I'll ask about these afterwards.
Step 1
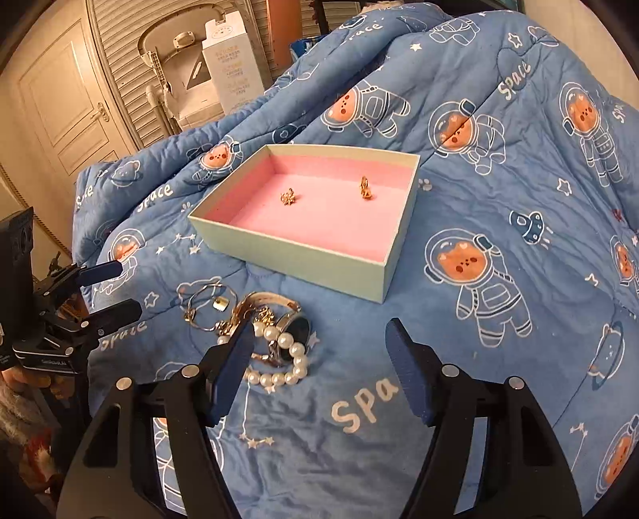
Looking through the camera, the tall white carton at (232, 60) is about 405 millimeters away.
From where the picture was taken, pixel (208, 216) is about 247 millimeters away.
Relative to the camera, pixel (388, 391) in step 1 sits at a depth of 137 millimeters.
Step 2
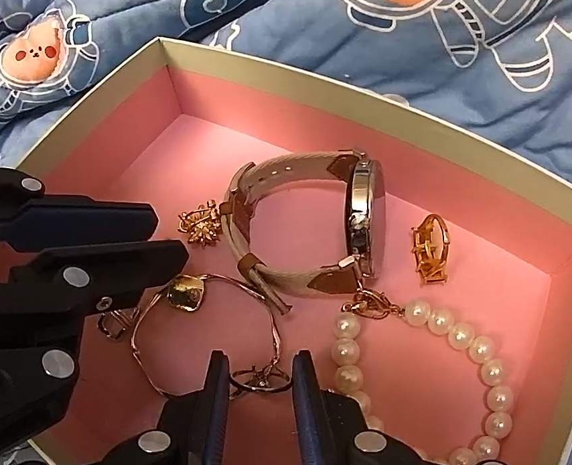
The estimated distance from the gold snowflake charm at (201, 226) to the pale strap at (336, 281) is 61 millimeters.
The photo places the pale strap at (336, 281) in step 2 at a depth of 133 millimeters.
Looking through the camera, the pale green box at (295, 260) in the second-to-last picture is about 188 millimeters away.
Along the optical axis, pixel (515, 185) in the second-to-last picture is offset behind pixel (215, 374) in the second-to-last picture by 142 millimeters.
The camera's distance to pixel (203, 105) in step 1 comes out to 920 millimeters.
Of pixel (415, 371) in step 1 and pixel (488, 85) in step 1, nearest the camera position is pixel (415, 371) in step 1.
